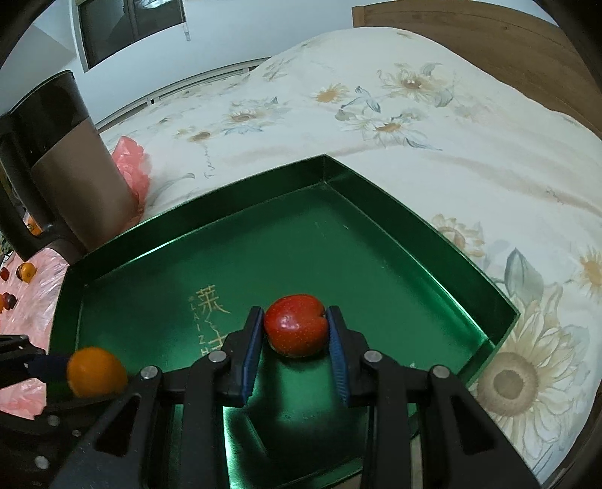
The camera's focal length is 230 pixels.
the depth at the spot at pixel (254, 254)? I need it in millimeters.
About 176 millimetres
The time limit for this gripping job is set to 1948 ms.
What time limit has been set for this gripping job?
The time limit is set to 1948 ms.
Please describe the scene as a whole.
A dark gripper holds its two jaws on either side of a round red object over a shiny green tray with gold characters on it. The tray rests on pale floral fabric, and a black and brown container with a handle stands to the left near pinkish-red plastic. A round orange object is visible at the lower left, and a curved wooden board and a pale wall appear in the background.
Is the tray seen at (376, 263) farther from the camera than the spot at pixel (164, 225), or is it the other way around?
The spot at pixel (164, 225)
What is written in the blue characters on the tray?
The characters on the tray are gold, not blue.
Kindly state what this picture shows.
The picture shows a robotic gripper positioned around a small, round red item above a green tray on flower-patterned fabric.
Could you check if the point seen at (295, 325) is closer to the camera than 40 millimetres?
No
